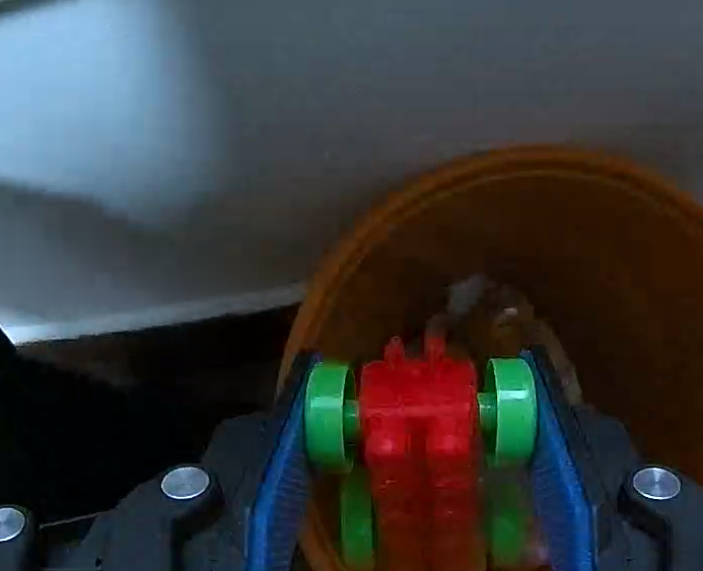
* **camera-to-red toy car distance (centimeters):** 10
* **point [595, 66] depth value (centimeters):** 20
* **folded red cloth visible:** 0.
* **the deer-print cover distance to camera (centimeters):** Not in frame.
